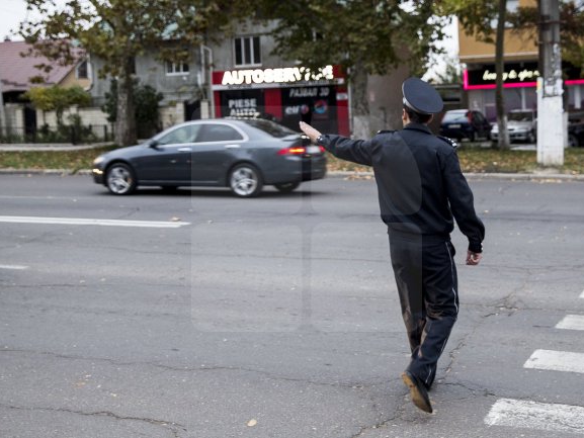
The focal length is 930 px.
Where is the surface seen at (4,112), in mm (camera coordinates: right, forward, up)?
(-15422, 50001, 5703)

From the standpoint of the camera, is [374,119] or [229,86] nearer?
[374,119]

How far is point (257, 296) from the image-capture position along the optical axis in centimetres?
902

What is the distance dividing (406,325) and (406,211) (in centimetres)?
77

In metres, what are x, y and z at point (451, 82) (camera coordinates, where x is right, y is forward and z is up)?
(10.88, 62.90, 9.29)

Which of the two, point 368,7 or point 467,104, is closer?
point 368,7

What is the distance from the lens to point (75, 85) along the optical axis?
57.1 m

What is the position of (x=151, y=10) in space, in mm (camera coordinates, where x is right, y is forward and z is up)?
(-4475, 29575, 6635)

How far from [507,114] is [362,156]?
33730mm

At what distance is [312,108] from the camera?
158ft

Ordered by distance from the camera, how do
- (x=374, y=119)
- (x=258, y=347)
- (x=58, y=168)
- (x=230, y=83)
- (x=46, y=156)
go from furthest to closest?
(x=230, y=83)
(x=374, y=119)
(x=46, y=156)
(x=58, y=168)
(x=258, y=347)

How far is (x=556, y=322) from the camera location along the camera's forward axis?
7.75 meters

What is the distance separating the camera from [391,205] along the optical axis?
5.79 meters

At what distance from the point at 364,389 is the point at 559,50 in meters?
18.3

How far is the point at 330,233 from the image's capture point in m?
12.9

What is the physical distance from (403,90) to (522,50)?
3828cm

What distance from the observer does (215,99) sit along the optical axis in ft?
167

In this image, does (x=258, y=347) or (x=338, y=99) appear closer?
(x=258, y=347)

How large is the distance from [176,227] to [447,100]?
37.2m

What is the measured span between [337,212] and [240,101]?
36209 mm

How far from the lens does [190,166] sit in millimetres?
17924

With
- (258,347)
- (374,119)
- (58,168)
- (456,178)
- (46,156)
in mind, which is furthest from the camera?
(374,119)

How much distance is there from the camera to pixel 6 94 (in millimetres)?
59358
